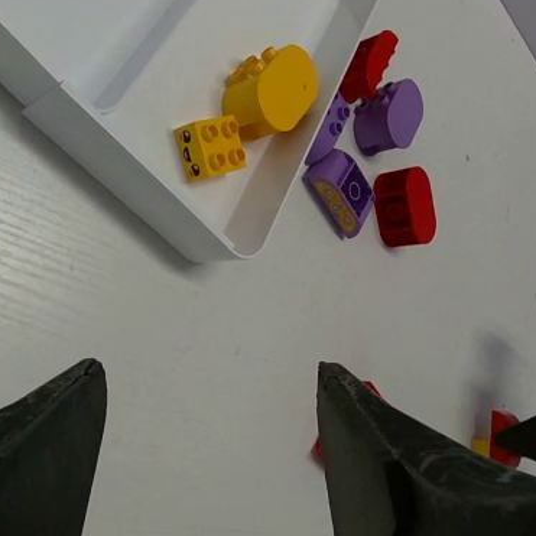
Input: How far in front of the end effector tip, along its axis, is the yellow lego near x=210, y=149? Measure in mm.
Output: approximately 192 millimetres
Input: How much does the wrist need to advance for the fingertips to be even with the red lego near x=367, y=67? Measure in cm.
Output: approximately 31.6 centimetres
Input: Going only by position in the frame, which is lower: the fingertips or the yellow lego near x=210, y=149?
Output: the fingertips
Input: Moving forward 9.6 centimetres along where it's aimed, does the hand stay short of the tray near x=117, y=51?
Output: yes
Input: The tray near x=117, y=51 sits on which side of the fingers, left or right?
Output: left
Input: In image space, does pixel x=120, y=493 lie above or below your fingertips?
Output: below
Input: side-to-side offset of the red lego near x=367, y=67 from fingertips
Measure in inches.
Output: 4.1 inches right
